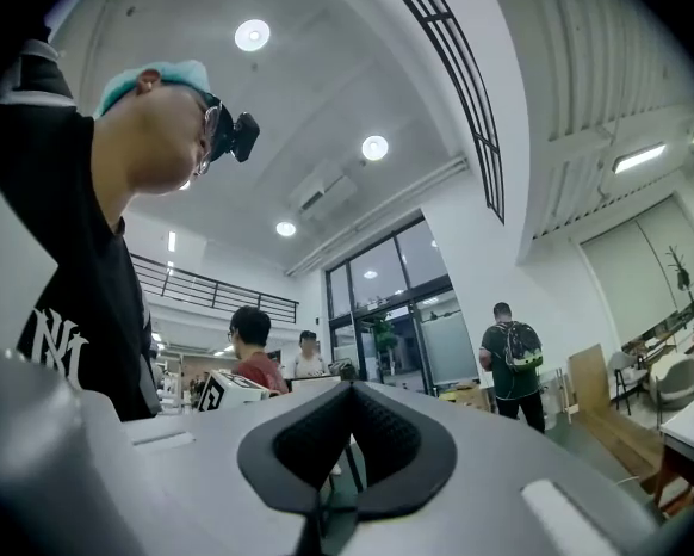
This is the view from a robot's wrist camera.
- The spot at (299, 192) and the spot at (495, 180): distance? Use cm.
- A string stretched from the spot at (299, 192) to the spot at (495, 180) would measure 383 cm.
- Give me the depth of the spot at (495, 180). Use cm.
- The spot at (495, 180) is at a depth of 212 cm.
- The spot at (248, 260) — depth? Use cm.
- Seen from the camera, the spot at (248, 260) lies at a depth of 526 cm.
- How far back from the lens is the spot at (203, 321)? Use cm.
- From the viewpoint of this photo, the spot at (203, 321) is 364 cm away.
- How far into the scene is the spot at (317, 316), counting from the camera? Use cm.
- Looking through the camera, the spot at (317, 316) is about 511 cm away.
